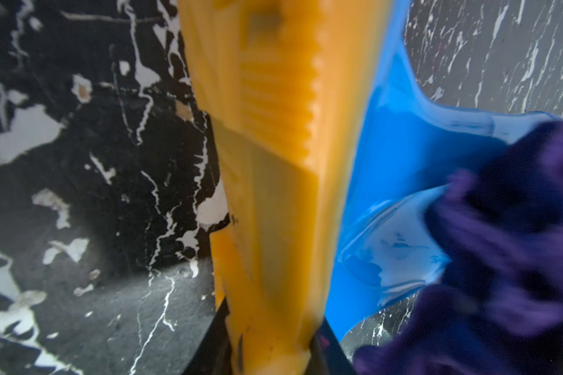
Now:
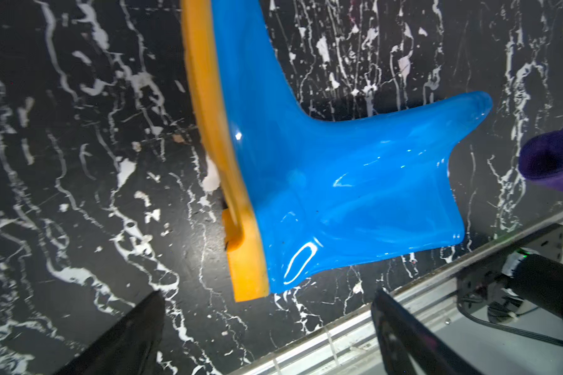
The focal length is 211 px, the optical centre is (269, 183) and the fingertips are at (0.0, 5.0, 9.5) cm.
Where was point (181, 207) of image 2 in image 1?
[141, 242]
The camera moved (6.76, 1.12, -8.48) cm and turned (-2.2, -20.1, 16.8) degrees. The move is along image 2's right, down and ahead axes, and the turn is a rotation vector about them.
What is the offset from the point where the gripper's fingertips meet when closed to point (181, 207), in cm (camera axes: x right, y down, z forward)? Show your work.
Match in image 1: (141, 242)
Lens distortion: small
With the camera's turn undone = (141, 242) rotated by (2.2, 20.1, -16.8) degrees = (245, 247)
Shift in x = 245 - 181 = 64 px
Pixels from centre = 245 - 269 = -24 px
Depth = (focal length * move right - pixels from centre * move ahead) / shift = (211 * 6.76 - (-24) * (-8.48)) / 64 = (1426.36 - 203.52) / 64 = 1222.84 / 64 = 19.1 cm
Right of the camera ≈ -8.0 cm
Down from the camera ≈ 2.0 cm
From the fingertips = (right, down, depth) - fingertips = (-8.0, 2.0, 19.1) - (0.0, 5.0, 9.5) = (-8.0, -3.0, 9.6) cm
Between the fingers? no
